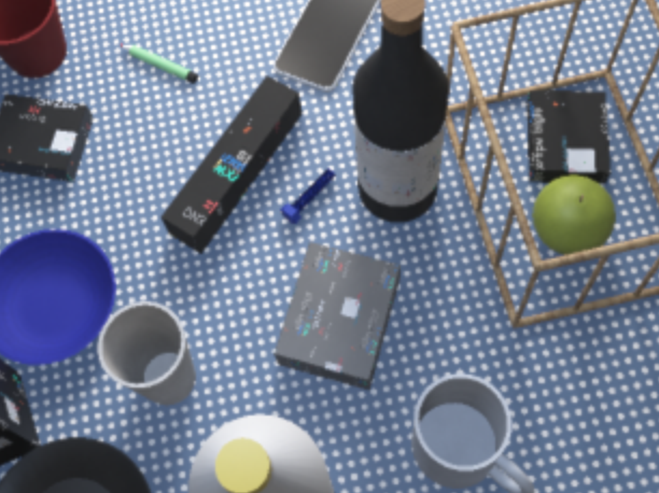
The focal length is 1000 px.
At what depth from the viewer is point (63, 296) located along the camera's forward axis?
36.63 inches

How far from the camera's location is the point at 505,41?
101.0 cm

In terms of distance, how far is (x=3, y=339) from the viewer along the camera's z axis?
905mm

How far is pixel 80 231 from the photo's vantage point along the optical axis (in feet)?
3.142

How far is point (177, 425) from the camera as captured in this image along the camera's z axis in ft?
2.909

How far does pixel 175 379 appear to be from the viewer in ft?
2.675

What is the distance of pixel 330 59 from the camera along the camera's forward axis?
1.004 metres

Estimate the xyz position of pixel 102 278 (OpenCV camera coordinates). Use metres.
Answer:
(-0.210, 0.029, 0.924)

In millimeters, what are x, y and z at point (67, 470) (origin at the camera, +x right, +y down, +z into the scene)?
(-225, 191, 869)

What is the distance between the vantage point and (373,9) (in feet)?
3.358

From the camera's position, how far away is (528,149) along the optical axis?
95.9cm
